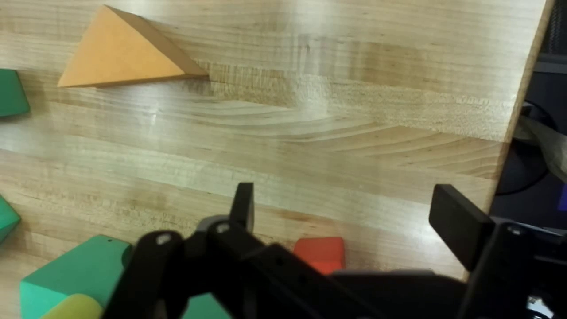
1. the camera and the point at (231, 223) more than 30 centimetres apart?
Nope.
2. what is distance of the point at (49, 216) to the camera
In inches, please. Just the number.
12.3
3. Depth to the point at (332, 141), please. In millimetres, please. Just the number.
243
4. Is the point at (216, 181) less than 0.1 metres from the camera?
Nope.
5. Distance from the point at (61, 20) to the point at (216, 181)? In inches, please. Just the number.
7.2
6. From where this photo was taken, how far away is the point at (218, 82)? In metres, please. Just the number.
0.250
